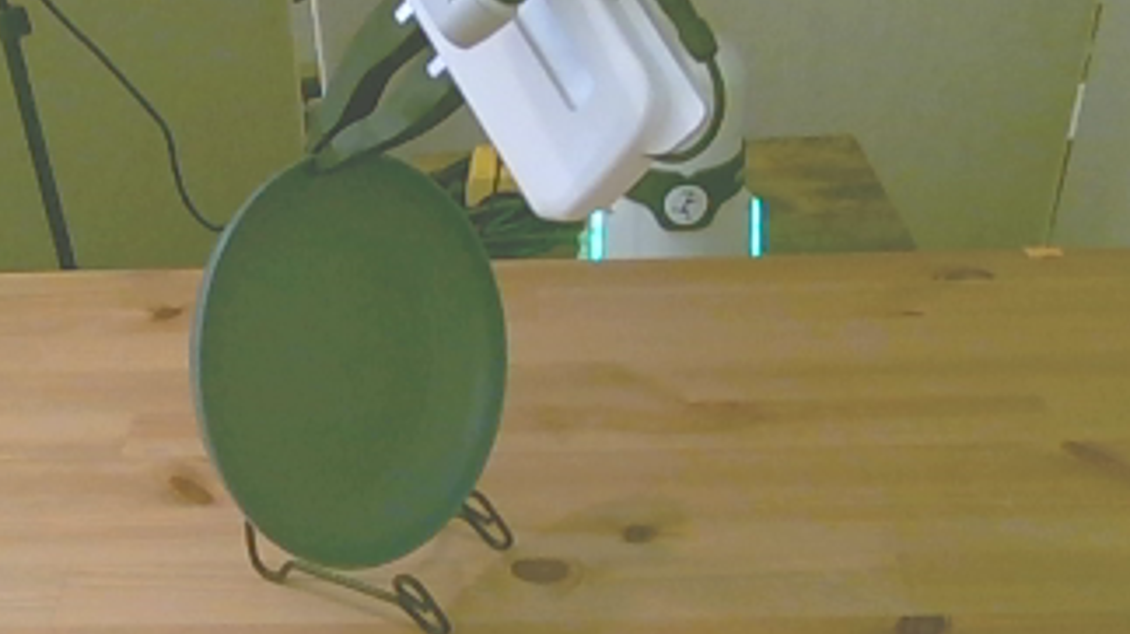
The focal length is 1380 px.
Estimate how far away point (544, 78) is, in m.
0.522
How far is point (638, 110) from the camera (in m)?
0.499
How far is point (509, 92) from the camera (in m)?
0.532
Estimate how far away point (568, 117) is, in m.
0.518
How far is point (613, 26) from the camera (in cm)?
49.9
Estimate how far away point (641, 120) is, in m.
0.501
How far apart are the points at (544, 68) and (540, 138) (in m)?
0.026
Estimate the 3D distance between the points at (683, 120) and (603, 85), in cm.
3.2
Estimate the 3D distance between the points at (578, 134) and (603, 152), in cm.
1.2
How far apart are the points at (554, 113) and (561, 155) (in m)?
0.016
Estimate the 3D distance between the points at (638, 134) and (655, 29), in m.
0.039
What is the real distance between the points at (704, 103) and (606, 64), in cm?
3.8
